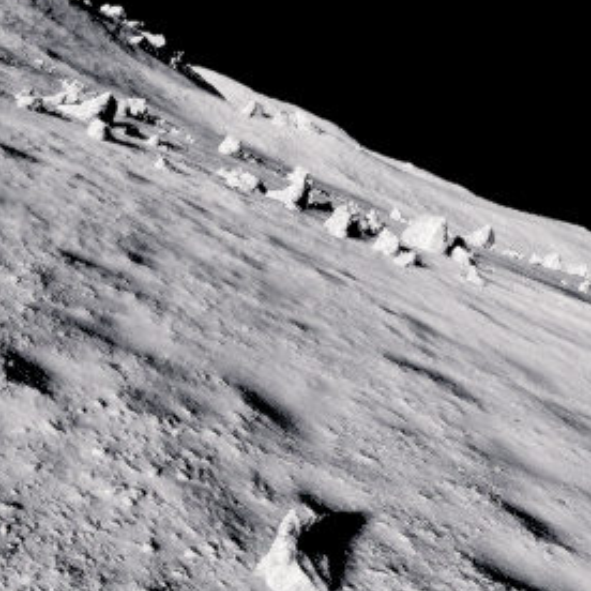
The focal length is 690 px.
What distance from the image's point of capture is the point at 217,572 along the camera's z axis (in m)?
4.00

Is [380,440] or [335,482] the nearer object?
[335,482]

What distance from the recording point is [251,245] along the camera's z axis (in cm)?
1283

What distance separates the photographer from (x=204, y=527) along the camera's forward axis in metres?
4.33

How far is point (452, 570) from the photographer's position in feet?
15.7

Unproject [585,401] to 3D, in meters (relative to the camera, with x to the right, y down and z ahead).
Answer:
(4.32, 1.51, 10.12)

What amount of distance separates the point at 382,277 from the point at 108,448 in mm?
9942

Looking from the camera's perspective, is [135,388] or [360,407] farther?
[360,407]

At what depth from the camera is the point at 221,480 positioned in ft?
16.0

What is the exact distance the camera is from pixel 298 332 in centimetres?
864

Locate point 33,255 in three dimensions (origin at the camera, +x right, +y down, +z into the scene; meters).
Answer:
(-2.84, -0.51, 7.99)

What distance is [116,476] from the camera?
4519 mm

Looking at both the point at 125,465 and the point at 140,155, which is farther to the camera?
the point at 140,155

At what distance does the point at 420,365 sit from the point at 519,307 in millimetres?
7876

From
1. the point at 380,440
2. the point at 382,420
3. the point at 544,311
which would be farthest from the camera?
the point at 544,311

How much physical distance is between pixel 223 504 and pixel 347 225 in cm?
1353

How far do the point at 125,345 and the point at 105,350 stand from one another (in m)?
0.26

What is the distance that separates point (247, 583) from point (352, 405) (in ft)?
10.2

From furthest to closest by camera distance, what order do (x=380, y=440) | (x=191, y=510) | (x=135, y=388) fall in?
(x=380, y=440) → (x=135, y=388) → (x=191, y=510)

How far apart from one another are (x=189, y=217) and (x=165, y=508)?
31.5 feet

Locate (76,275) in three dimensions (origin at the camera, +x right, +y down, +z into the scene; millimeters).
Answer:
(-2341, -295, 7872)

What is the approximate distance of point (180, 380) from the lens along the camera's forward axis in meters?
6.18

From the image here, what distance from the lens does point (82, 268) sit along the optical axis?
8171 millimetres
